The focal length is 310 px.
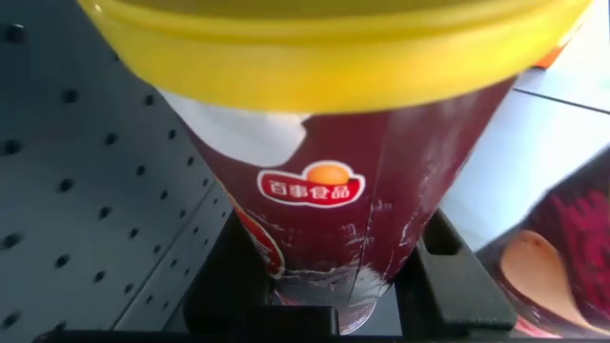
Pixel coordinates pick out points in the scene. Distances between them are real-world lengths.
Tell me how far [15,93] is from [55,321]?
0.101 meters

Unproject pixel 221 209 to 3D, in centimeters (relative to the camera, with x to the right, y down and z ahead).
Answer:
(-6.4, 2.6, 23.7)

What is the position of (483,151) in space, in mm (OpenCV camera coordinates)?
(171, -23, 301)

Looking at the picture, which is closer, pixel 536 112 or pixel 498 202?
pixel 498 202

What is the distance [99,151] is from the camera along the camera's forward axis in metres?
0.132

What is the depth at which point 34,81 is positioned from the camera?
10.2cm

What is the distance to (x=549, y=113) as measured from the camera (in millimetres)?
327

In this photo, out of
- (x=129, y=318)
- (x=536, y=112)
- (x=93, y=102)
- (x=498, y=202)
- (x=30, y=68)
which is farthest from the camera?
(x=536, y=112)

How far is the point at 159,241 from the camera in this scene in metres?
0.183

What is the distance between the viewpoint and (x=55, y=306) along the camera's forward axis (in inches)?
5.32

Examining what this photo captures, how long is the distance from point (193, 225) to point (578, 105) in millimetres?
402

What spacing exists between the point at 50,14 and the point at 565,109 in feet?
1.397

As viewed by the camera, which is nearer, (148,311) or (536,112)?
(148,311)

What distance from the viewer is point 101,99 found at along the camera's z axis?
4.91 inches

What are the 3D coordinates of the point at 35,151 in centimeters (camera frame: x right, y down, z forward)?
(-9.7, -0.8, 11.1)

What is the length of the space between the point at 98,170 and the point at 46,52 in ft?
0.165

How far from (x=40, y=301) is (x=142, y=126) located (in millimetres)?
85

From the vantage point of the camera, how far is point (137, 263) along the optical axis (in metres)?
0.172

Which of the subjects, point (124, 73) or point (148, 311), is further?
point (148, 311)

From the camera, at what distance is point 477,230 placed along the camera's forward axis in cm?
25.3

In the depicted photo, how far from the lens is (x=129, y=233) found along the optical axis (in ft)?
0.526

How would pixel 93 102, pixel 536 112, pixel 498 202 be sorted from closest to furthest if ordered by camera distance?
1. pixel 93 102
2. pixel 498 202
3. pixel 536 112

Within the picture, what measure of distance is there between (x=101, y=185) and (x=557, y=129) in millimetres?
389
